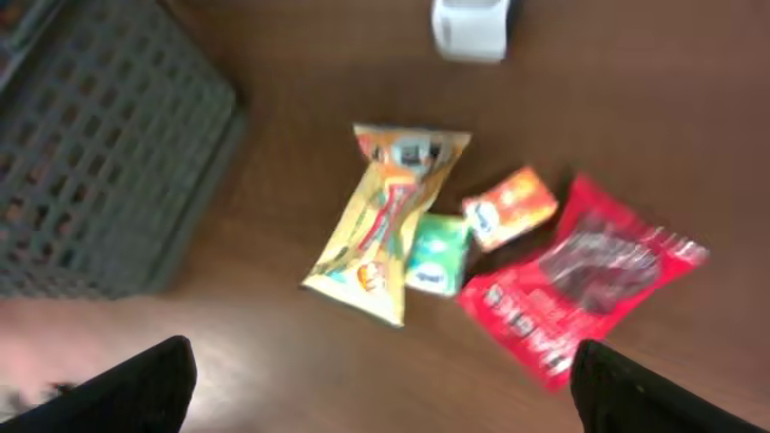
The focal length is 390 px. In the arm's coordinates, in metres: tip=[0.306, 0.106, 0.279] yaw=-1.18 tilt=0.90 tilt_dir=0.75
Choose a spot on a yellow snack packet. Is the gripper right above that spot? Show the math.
Yellow snack packet: at (356, 274)
Spot straight below the gripper: (516, 371)
Error right in the image ≈ -0.136 m
Error up in the image ≈ 0.088 m
Image right, in the arm's axes = (cos(yaw), sin(yaw)) = (cos(-1.18), sin(-1.18)) = (0.381, -0.925)
Image up, in the arm's axes = (-sin(yaw), cos(yaw)) = (0.925, 0.381)
Move = error right × image right + error up × image up = -0.136 × (0.381, -0.925) + 0.088 × (0.925, 0.381) = (0.030, 0.159) m
Goal = tip + move = (0.306, 0.106) + (0.030, 0.159) = (0.336, 0.265) m
Distance to move = √(0.030² + 0.159²) = 0.162 m
Lined up (within 0.02 m)? 0.162 ≥ 0.02, so no
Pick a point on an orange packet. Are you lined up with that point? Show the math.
Orange packet: at (503, 212)
Spot straight below the gripper: (516, 371)
Error right in the image ≈ 0.007 m (measured in the arm's xy plane; from this camera angle, the point appears left of the landing spot)
Error up in the image ≈ 0.139 m
Image right, in the arm's axes = (cos(yaw), sin(yaw)) = (cos(-1.18), sin(-1.18)) = (0.381, -0.925)
Image up, in the arm's axes = (-sin(yaw), cos(yaw)) = (0.925, 0.381)
Move = error right × image right + error up × image up = 0.007 × (0.381, -0.925) + 0.139 × (0.925, 0.381) = (0.131, 0.046) m
Goal = tip + move = (0.306, 0.106) + (0.131, 0.046) = (0.437, 0.152) m
Distance to move = √(0.131² + 0.046²) = 0.139 m
Lined up (within 0.02 m)? 0.139 ≥ 0.02, so no
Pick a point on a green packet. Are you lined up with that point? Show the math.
Green packet: at (437, 259)
Spot straight below the gripper: (516, 371)
Error right in the image ≈ -0.059 m
Error up in the image ≈ 0.101 m
Image right, in the arm's axes = (cos(yaw), sin(yaw)) = (cos(-1.18), sin(-1.18)) = (0.381, -0.925)
Image up, in the arm's axes = (-sin(yaw), cos(yaw)) = (0.925, 0.381)
Move = error right × image right + error up × image up = -0.059 × (0.381, -0.925) + 0.101 × (0.925, 0.381) = (0.071, 0.093) m
Goal = tip + move = (0.306, 0.106) + (0.071, 0.093) = (0.377, 0.199) m
Distance to move = √(0.071² + 0.093²) = 0.117 m
Lined up (within 0.02 m)? 0.117 ≥ 0.02, so no
